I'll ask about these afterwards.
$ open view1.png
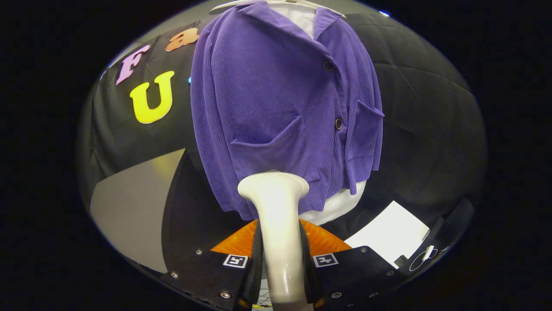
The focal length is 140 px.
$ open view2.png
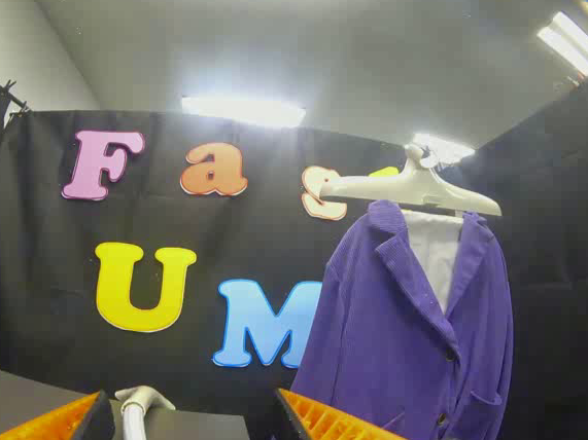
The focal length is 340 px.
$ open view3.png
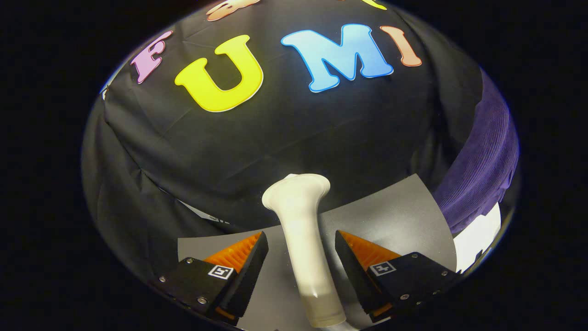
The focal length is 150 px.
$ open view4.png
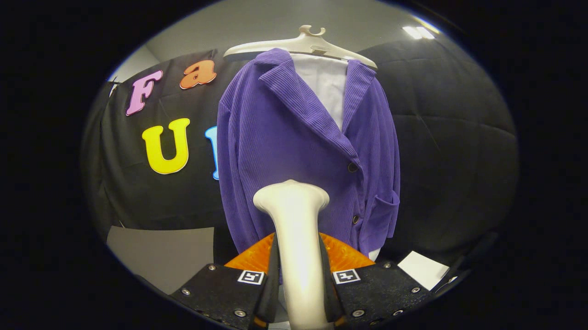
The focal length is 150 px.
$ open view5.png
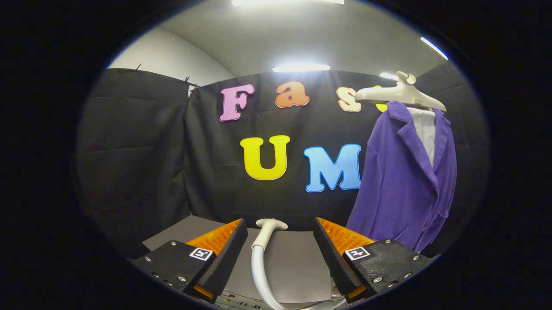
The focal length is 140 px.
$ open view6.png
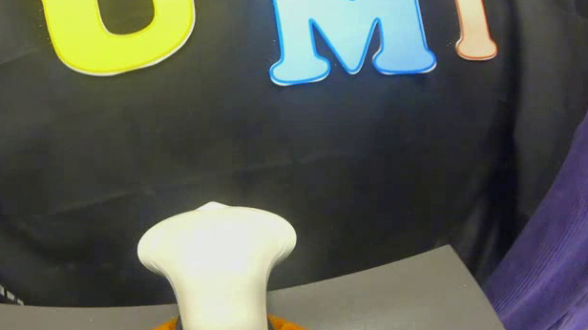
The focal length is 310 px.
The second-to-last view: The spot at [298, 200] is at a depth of 32.8 in.
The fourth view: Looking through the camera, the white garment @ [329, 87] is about 8.9 in away.
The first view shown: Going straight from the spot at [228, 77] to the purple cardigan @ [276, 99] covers 3.3 in.
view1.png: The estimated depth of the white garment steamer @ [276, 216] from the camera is 4.8 in.
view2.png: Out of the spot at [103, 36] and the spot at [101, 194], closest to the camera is the spot at [101, 194].
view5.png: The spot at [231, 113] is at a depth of 33.6 in.
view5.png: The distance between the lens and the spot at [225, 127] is 34.1 in.
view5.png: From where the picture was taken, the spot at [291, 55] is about 63.8 in away.
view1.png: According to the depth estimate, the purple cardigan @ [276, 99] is 7.8 in from the camera.
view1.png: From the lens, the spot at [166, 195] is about 5.2 in away.
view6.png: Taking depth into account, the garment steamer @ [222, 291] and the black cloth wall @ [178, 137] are 20.0 in apart.
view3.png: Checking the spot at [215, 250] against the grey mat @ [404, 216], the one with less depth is the grey mat @ [404, 216].
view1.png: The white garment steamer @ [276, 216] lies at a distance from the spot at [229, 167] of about 5.3 in.
